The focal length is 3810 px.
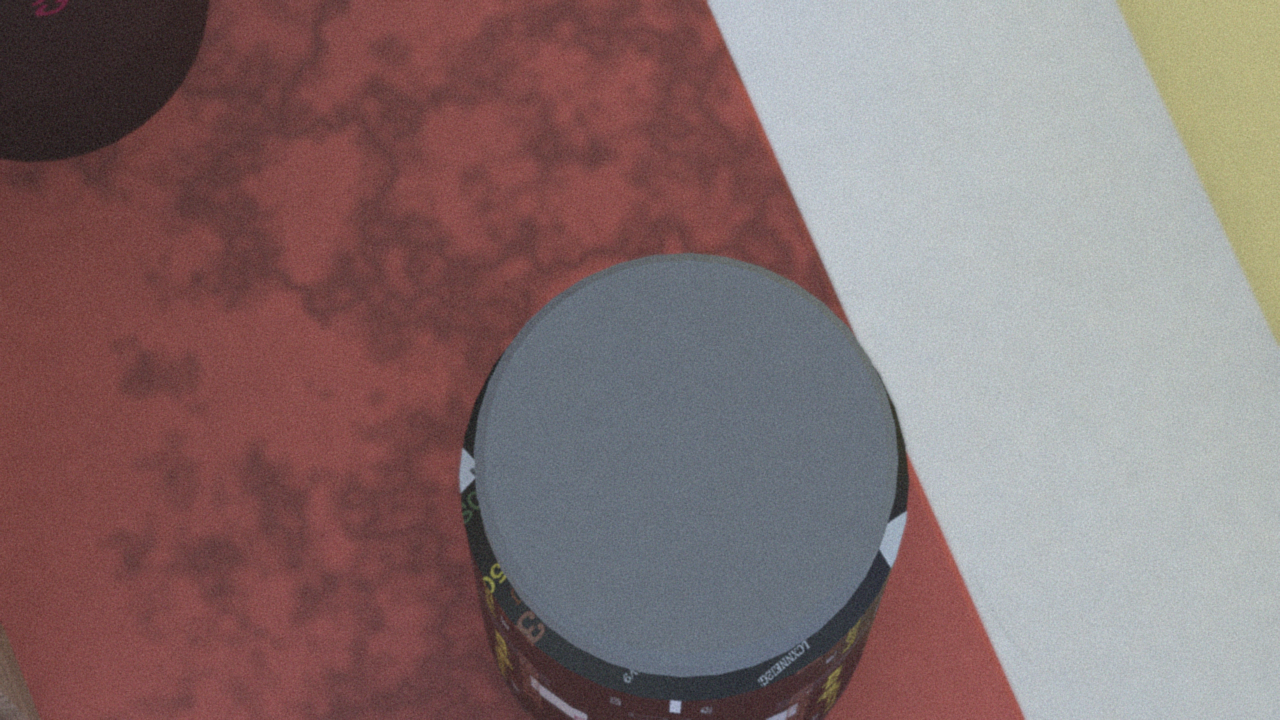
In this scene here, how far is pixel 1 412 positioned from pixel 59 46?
0.09 meters

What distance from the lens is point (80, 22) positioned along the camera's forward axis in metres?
0.77

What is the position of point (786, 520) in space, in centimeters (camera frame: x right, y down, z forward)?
(2.6, 2.9, 68.6)

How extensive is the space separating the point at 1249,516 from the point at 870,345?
186mm

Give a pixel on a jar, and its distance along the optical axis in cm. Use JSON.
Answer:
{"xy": [682, 497], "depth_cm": 68.7}

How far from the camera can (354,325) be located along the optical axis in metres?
0.83

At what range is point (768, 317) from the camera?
69.5 centimetres

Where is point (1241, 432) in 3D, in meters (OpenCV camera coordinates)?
(0.271, 0.033, 1.717)

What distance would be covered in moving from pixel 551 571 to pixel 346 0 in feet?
0.69

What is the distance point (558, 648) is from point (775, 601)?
0.143ft

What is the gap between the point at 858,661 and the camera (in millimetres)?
798

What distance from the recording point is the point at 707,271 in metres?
0.70

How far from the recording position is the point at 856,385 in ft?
2.27

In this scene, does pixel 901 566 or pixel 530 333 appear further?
pixel 901 566

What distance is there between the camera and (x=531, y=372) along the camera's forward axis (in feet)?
2.27

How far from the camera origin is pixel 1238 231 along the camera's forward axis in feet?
5.63

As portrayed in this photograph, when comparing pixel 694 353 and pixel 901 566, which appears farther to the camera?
pixel 901 566
